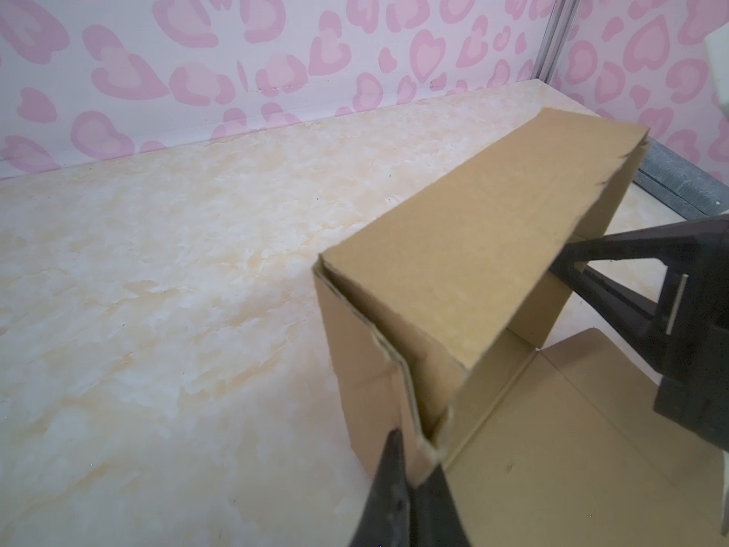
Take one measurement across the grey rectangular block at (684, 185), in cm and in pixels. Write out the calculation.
Physical size ~ 6.6 cm
Edges: (670, 208), (697, 167)
Size in the image = sqrt((697 - 670)**2 + (208 - 167)**2) = 49 px
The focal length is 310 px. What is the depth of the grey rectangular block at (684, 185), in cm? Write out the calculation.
Depth = focal length * physical size / size in the image = 310 * 6.6 / 49 = 41.8 cm
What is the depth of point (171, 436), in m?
0.21
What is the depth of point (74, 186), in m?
0.36
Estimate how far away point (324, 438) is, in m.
0.22
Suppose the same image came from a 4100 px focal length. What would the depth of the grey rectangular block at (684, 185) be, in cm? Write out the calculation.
Depth = focal length * physical size / size in the image = 4100 * 6.6 / 49 = 552.2 cm
